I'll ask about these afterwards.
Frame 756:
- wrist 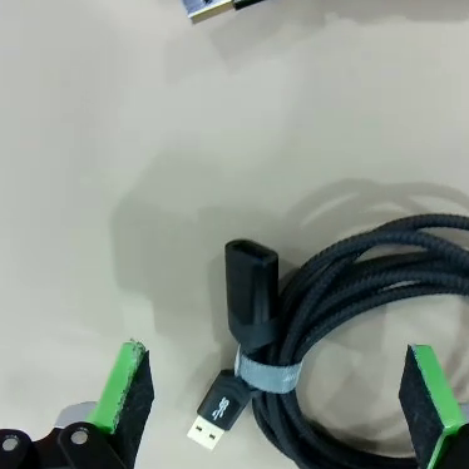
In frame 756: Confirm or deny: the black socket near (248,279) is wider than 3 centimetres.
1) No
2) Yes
1) No
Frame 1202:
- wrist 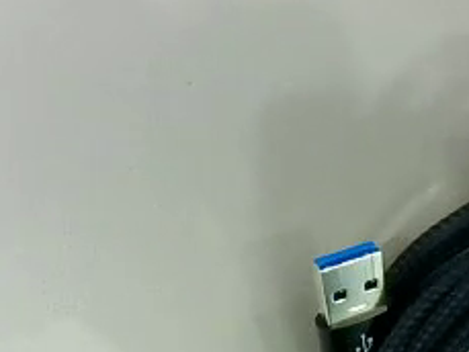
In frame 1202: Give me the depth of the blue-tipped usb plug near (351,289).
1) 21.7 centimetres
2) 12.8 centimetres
2) 12.8 centimetres
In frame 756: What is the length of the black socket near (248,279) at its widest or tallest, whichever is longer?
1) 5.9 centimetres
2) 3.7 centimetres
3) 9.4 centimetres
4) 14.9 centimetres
2) 3.7 centimetres
